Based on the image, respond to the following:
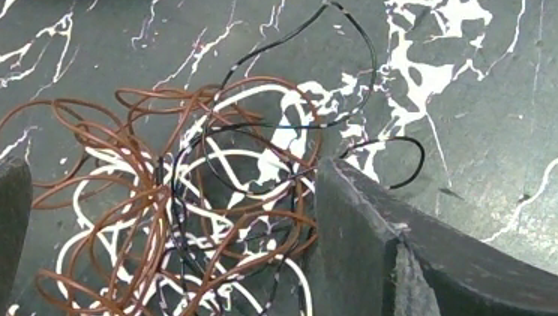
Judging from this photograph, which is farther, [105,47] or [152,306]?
[105,47]

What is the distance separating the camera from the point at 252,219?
0.953 ft

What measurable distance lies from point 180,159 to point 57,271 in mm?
82

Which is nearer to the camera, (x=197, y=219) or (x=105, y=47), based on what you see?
(x=197, y=219)

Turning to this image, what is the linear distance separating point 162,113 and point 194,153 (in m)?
0.024

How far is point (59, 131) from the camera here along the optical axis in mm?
334

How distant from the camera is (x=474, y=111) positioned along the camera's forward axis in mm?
274

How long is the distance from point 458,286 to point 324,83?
224 millimetres

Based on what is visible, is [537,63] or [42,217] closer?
[537,63]

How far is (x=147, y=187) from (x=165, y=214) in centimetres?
1.7

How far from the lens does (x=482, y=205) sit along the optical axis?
0.265m

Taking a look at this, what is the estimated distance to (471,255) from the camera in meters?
0.092

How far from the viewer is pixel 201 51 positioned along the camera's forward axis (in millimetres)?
319

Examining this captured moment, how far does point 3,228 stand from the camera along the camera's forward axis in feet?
0.415

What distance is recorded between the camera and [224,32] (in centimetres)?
31.8

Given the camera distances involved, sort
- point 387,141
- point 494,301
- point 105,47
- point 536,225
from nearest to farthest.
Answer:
point 494,301 < point 536,225 < point 387,141 < point 105,47

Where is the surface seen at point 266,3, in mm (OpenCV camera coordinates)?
(-7, -76, 315)

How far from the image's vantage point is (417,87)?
11.16 inches

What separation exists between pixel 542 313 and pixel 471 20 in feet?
0.804

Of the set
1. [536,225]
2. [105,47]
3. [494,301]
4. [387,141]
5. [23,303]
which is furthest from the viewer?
[105,47]

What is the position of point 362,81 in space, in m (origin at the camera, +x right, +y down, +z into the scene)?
(0.036, -0.034, 0.291)

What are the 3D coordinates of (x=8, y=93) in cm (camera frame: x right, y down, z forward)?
(-15.3, -3.6, 35.0)

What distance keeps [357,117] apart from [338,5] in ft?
0.183
